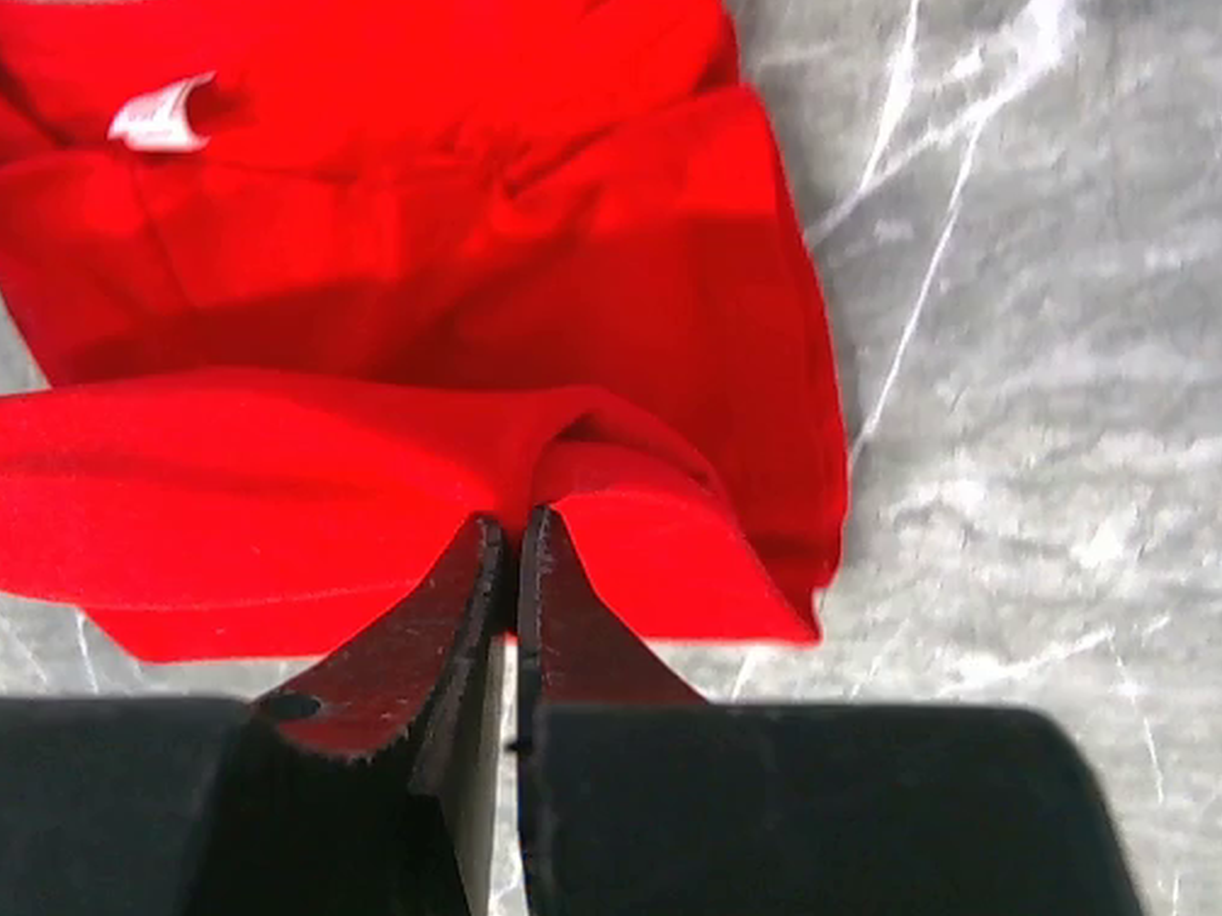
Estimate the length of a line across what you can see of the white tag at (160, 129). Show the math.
Physical size ≈ 1.7 cm
Endpoints: (160, 91), (160, 151)
Apparent size = 151 - 91 = 60 px
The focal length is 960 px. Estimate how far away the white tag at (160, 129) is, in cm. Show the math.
Distance from the camera = focal length × physical size / apparent size = 960 × 1.7 / 60 = 27.2 cm
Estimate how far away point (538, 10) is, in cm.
22.3
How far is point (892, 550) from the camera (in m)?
0.276
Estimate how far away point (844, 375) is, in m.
0.254
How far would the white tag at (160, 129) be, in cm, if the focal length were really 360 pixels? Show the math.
Distance from the camera = focal length × physical size / apparent size = 360 × 1.7 / 60 = 10.2 cm
